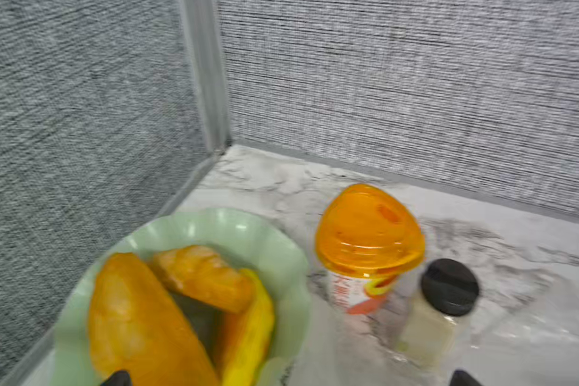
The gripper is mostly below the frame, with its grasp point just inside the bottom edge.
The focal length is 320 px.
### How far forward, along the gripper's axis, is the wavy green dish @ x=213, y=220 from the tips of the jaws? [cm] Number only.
25.2

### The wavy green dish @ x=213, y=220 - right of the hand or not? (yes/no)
no

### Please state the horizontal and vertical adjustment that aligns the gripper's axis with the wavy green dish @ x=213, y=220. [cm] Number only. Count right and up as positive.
(-7.8, -9.1)

